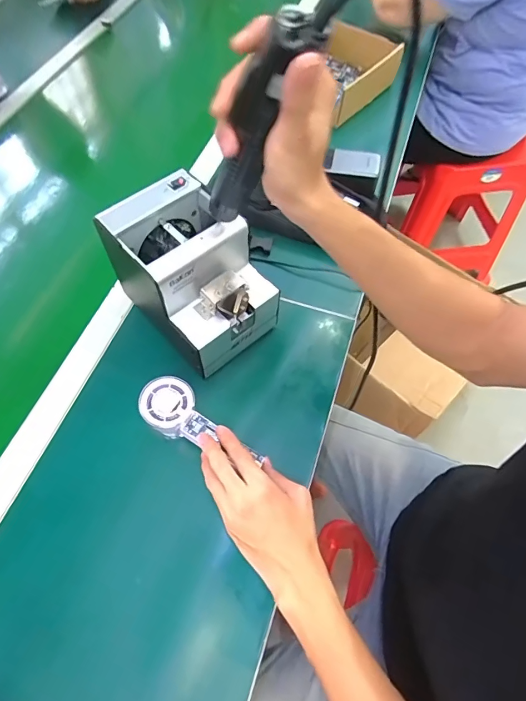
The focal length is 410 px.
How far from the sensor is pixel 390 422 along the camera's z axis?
0.943 metres

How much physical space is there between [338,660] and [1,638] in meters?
0.319

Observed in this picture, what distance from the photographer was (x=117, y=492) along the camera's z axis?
0.517 metres

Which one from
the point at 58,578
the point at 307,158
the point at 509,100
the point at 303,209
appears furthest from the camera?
the point at 509,100

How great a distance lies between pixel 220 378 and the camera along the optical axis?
0.510m

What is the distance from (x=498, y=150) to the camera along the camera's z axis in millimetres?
1124

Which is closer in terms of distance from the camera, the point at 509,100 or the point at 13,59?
the point at 509,100

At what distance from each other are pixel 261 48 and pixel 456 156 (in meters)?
1.112

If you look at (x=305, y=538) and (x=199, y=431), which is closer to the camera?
(x=305, y=538)

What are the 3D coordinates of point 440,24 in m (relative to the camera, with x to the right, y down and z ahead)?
(0.409, -0.753, 0.969)

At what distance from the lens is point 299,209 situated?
33.3cm

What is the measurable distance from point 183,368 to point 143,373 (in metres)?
0.074

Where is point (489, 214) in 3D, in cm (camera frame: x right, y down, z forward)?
(87.7, -52.6, 162.3)

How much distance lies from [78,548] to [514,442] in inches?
50.59

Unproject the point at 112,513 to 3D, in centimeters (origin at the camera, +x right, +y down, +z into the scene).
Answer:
(-18.9, 20.5, 50.2)

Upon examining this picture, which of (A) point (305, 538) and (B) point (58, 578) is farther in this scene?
(B) point (58, 578)

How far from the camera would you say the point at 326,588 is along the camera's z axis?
36.4 centimetres

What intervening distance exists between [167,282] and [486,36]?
3.338ft

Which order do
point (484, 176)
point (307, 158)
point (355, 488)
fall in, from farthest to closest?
point (484, 176), point (355, 488), point (307, 158)

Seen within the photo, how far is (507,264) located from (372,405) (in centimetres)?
129.5

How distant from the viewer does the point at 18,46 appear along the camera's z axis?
1.394 m

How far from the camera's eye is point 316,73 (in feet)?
0.777

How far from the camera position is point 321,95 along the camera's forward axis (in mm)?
284
